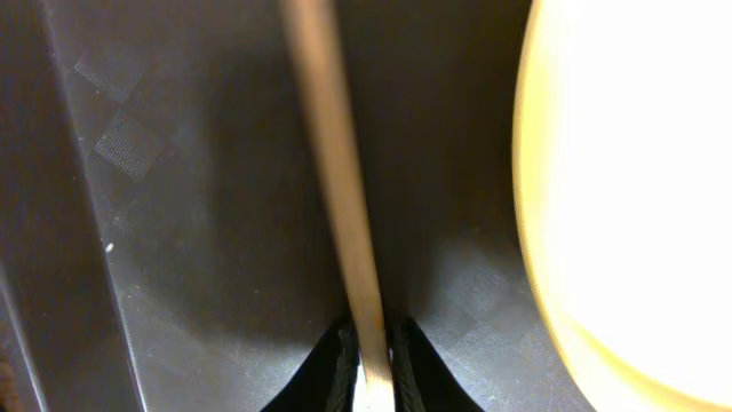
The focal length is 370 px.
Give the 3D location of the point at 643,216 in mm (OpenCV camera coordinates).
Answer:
(65, 2, 87)

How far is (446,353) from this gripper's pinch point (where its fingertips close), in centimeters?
2.2

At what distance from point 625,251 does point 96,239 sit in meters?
0.126

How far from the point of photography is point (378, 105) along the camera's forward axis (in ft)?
0.268

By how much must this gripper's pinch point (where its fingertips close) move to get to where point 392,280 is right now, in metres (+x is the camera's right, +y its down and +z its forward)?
(0.007, -0.016, -0.004)

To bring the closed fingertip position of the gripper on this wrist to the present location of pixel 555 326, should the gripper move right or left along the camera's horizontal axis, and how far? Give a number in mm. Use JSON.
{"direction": "right", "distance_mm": 43}

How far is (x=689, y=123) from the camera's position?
0.269ft

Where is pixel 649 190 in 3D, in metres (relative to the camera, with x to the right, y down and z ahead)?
(0.065, -0.004, 0.085)

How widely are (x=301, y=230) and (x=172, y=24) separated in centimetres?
5.2

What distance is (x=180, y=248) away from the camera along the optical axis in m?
0.088

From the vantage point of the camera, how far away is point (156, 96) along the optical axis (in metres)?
0.081

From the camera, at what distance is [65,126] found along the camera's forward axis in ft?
0.267

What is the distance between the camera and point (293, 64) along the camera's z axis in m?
0.079

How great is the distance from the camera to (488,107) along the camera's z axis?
82 millimetres

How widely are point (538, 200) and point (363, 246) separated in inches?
1.59

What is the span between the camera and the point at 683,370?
9.6 cm

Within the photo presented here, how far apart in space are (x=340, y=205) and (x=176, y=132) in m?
0.040

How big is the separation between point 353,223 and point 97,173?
6.0 cm

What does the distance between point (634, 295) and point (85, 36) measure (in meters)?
0.139

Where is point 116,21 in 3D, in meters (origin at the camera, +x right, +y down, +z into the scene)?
(-0.053, -0.039, 0.077)

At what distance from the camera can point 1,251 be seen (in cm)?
8.6
